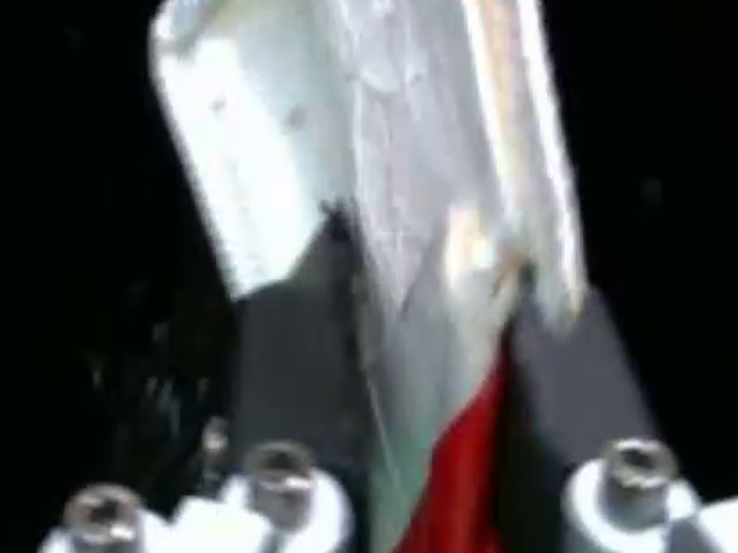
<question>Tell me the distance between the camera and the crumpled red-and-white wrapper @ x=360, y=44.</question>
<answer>The depth of the crumpled red-and-white wrapper @ x=360, y=44 is 11.6 centimetres.</answer>
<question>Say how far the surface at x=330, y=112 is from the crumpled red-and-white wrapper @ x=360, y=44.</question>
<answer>A string stretched from the surface at x=330, y=112 to the crumpled red-and-white wrapper @ x=360, y=44 would measure 1.0 centimetres.</answer>
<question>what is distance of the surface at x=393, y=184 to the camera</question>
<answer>From the viewpoint of this photo, the surface at x=393, y=184 is 11.5 centimetres away.</answer>
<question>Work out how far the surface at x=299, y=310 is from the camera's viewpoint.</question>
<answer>From where the picture was taken, the surface at x=299, y=310 is about 11.1 centimetres away.</answer>
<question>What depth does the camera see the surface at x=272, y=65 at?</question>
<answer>In this image, the depth of the surface at x=272, y=65 is roughly 12.7 centimetres.</answer>
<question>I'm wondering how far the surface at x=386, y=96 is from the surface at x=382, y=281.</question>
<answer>The segment joining the surface at x=382, y=281 and the surface at x=386, y=96 has a length of 1.8 centimetres.</answer>
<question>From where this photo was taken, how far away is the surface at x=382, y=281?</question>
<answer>The distance between the lens and the surface at x=382, y=281 is 11.7 centimetres.</answer>
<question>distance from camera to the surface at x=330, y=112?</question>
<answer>Seen from the camera, the surface at x=330, y=112 lies at a depth of 12.2 centimetres.</answer>
